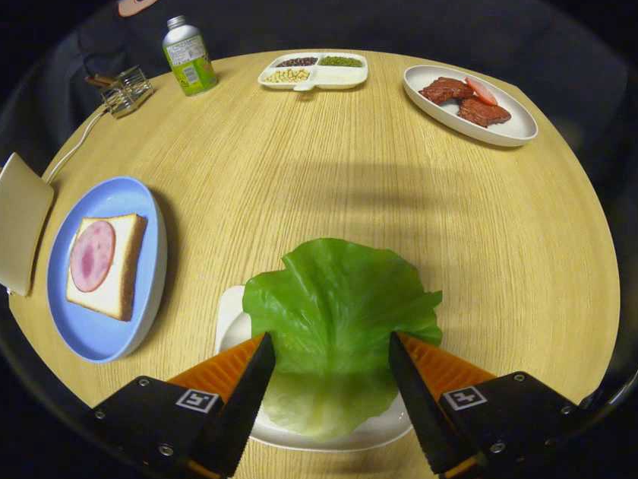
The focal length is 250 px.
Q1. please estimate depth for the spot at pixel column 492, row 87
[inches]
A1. ~9.6 inches

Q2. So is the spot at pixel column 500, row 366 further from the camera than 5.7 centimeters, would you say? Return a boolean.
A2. true

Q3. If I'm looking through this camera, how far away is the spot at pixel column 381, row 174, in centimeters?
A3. ~21.0 centimeters

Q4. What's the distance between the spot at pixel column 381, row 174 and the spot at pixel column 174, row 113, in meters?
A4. ~0.346 meters

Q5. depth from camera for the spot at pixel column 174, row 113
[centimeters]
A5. ~30.1 centimeters

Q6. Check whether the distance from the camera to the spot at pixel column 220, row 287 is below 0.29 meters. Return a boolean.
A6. true

